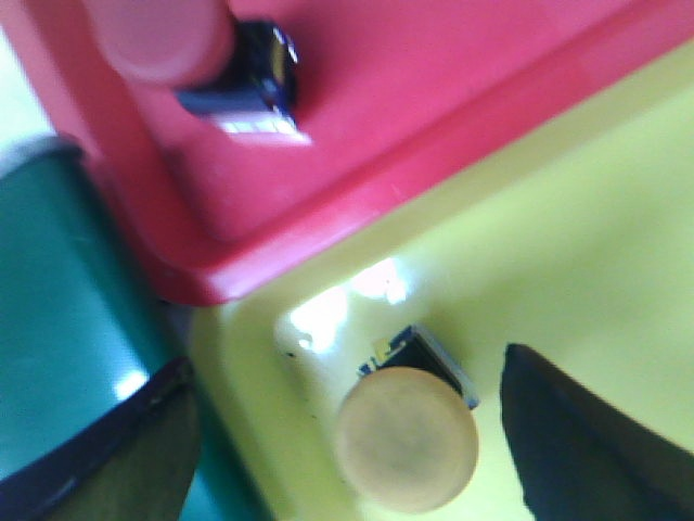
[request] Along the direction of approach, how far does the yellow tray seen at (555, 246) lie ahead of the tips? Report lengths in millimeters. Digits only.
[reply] 95
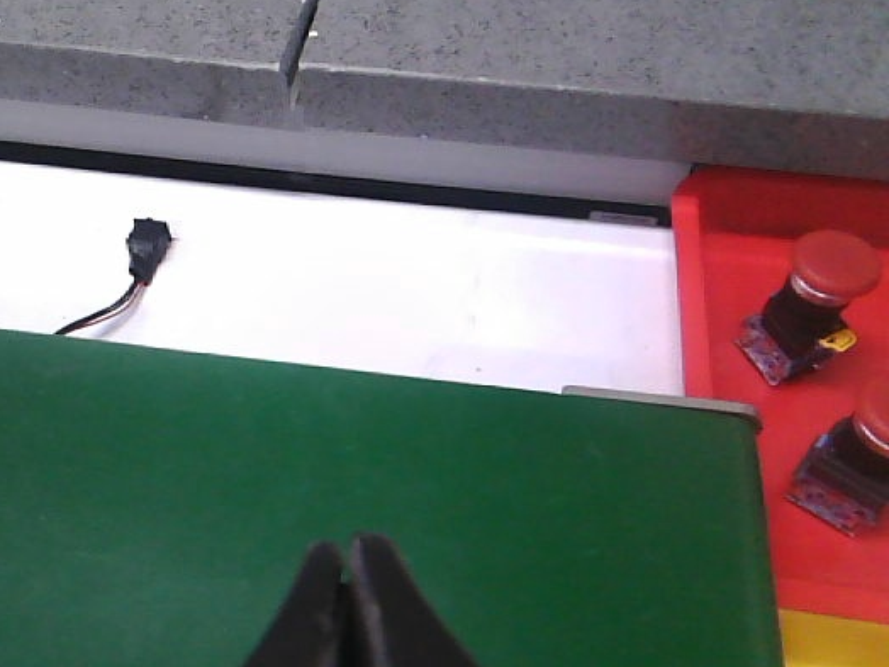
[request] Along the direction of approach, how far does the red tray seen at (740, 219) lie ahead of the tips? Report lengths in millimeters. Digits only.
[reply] 381
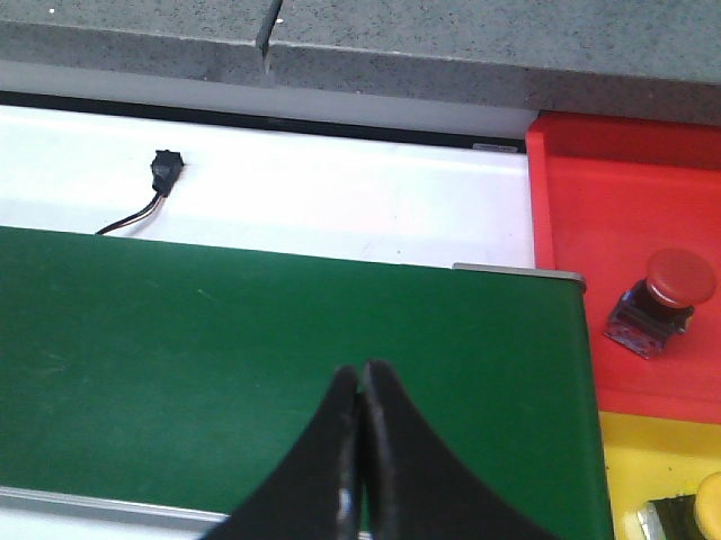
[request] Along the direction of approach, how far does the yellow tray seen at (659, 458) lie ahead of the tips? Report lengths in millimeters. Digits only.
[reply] 179
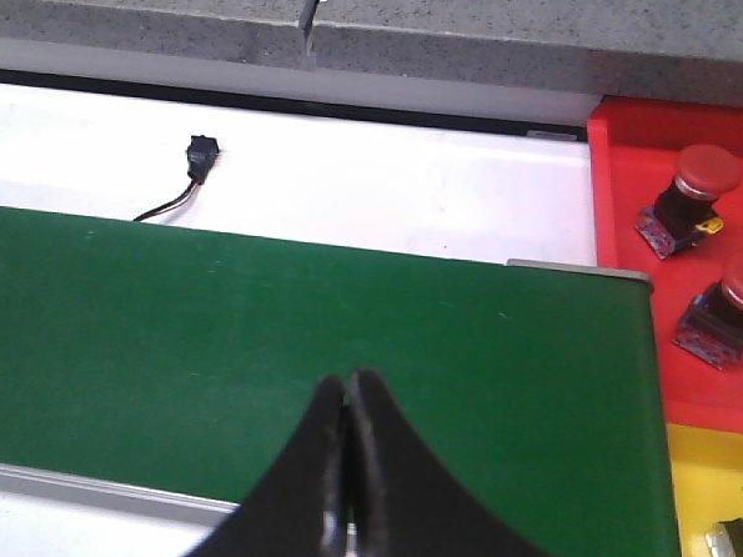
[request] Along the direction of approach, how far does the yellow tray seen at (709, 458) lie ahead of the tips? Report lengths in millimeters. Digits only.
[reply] 184
